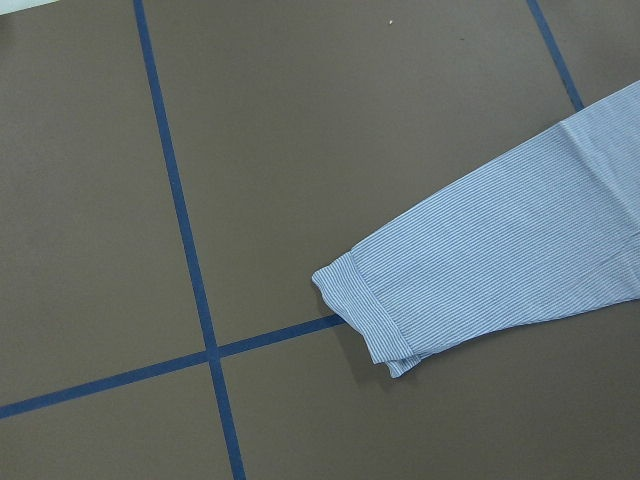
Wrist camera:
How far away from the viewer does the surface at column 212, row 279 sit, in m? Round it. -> Around 0.43m
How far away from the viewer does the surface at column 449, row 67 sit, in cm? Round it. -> Around 47cm
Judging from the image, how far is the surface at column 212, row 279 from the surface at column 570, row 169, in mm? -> Around 354mm
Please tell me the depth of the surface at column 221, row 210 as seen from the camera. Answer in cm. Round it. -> Around 44cm
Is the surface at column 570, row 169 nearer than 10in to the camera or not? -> No
